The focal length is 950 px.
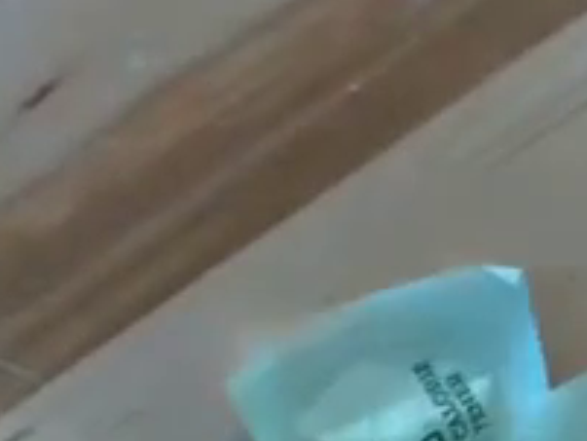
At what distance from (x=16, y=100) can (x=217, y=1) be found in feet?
0.064

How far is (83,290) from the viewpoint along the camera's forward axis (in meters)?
0.090

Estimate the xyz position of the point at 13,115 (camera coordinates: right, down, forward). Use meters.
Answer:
(-0.024, -0.009, 0.084)

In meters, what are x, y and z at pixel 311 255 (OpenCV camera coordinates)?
(0.002, 0.004, 0.092)

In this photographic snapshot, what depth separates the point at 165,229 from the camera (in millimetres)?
89

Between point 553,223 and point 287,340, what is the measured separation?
0.095ft

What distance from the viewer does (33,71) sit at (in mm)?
83

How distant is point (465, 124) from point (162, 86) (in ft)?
0.093

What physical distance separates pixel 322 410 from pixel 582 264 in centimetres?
3.0

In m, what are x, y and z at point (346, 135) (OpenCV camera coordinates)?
(0.005, -0.008, 0.089)

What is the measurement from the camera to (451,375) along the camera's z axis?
0.094 metres

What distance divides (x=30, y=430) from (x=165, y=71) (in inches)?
1.50

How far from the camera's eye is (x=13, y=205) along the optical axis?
0.087m

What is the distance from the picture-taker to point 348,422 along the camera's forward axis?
0.308 ft

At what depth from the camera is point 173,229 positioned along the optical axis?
0.294ft

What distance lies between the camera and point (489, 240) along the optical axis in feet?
0.308

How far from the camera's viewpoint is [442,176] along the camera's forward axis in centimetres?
9.2
